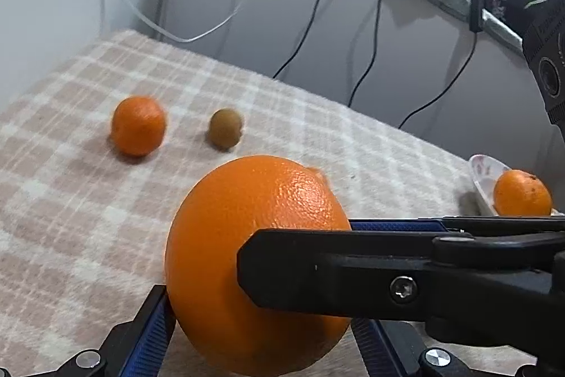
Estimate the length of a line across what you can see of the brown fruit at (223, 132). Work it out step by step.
Actual size ≈ 2.9 cm
Edge pixels: (221, 149), (228, 108)
Size in pixels = √((228 − 221)² + (149 − 108)²) = 42 px
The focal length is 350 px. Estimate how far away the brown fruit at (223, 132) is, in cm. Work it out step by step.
Depth = focal length × actual size ÷ size in pixels = 350 × 2.9 ÷ 42 = 24.2 cm
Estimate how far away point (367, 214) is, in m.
0.24
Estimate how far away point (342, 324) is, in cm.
9.7
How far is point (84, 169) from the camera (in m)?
0.18
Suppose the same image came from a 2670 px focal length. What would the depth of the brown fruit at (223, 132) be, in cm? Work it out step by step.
Depth = focal length × actual size ÷ size in pixels = 2670 × 2.9 ÷ 42 = 184.4 cm
